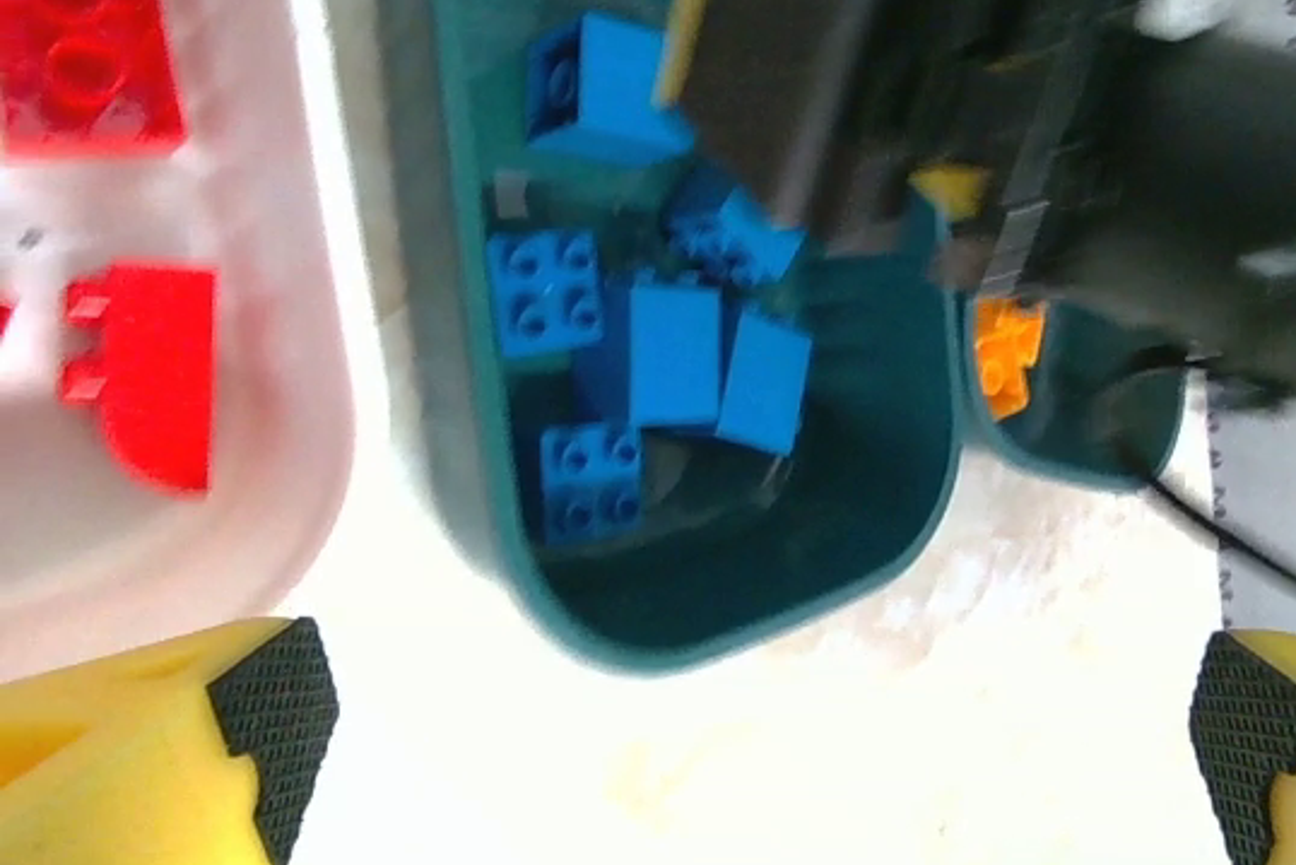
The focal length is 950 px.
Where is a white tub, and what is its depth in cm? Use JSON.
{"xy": [114, 565], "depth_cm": 20.7}
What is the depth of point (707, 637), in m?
0.24
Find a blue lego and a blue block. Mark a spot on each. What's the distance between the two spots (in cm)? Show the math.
Blue lego: at (591, 463), depth ~ 26.2 cm
Blue block: at (591, 112), depth ~ 25.8 cm
Difference across the image ~ 9.6 cm
Depth difference = 26.2 - 25.8 = 0.4 cm
Distance = sqrt(difference across the image**2 + depth difference**2) = sqrt(9.6**2 + 0.4**2) = 9.6 cm
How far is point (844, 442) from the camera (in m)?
0.33
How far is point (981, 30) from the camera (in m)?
0.15
